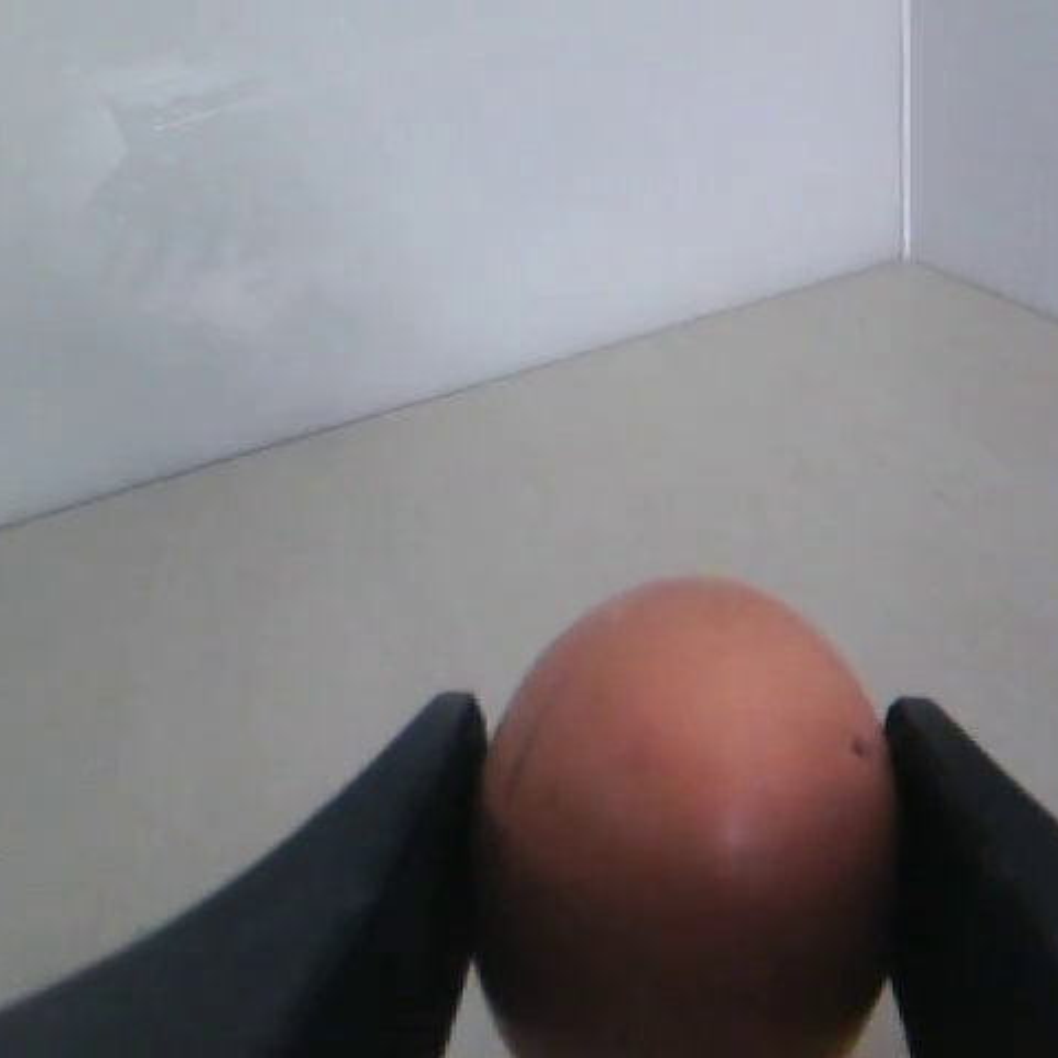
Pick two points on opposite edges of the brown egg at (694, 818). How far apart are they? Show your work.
Actual span ≈ 3.7 cm
Edge pixels: (481, 818), (893, 818)
Span in pixels = 893 − 481 = 412 px
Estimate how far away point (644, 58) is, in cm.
56.6
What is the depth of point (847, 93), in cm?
62.8
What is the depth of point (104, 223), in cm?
49.1
